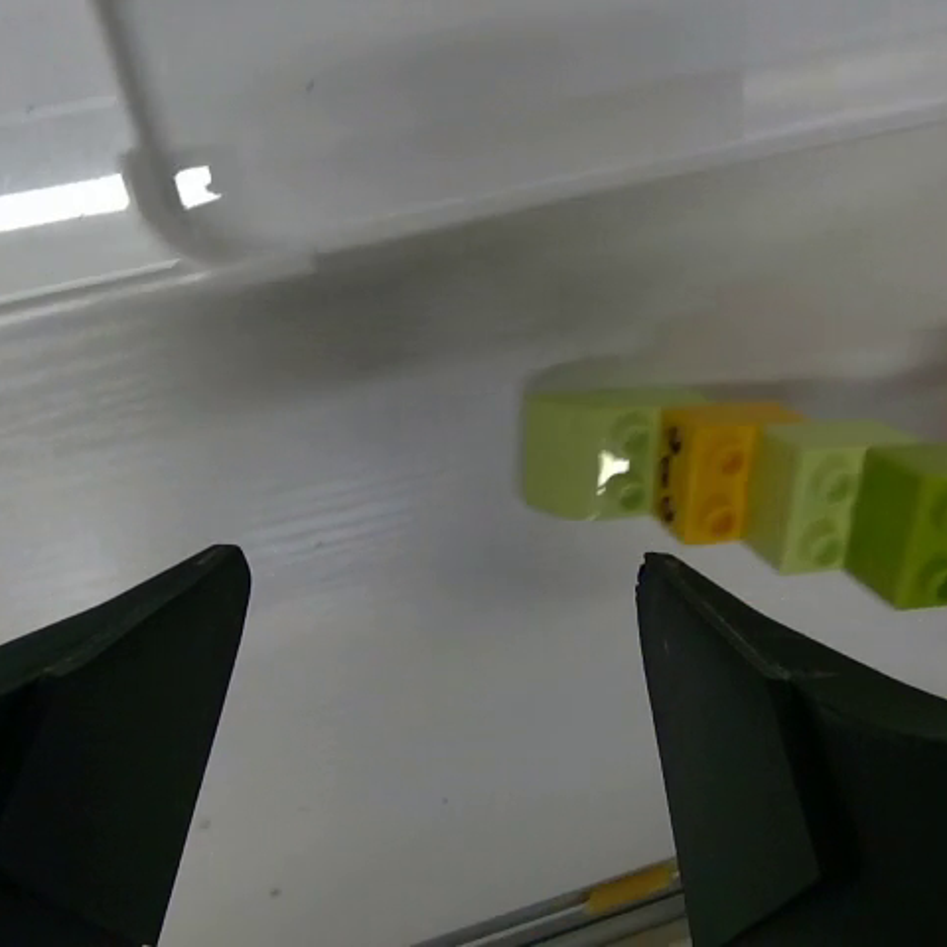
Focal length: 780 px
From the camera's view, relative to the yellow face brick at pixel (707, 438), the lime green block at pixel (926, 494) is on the right.
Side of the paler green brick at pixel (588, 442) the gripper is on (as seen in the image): left
